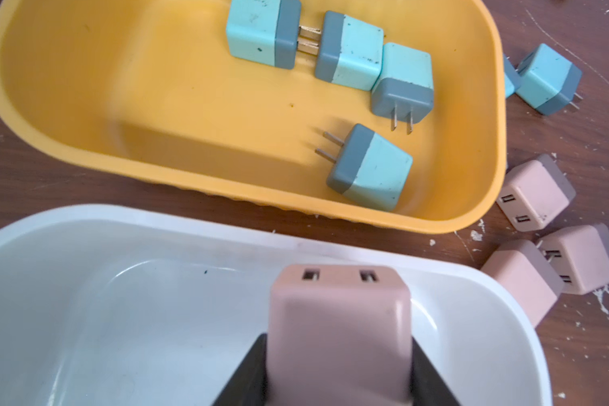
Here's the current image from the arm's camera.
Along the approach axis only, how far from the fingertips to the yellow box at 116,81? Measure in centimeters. about 11.7 cm
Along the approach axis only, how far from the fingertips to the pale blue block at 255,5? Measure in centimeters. about 15.1 cm
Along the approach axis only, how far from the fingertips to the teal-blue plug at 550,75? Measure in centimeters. about 19.0 cm
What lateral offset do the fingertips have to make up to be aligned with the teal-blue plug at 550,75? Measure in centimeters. right by 19.1 cm
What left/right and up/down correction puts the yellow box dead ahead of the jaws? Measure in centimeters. left by 13.6 cm / up by 6.6 cm
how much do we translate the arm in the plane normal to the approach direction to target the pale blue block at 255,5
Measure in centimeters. left by 5.1 cm / up by 10.7 cm
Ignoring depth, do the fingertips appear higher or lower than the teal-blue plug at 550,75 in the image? lower
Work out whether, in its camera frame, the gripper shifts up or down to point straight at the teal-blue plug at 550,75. up
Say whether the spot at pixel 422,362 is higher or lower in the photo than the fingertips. lower
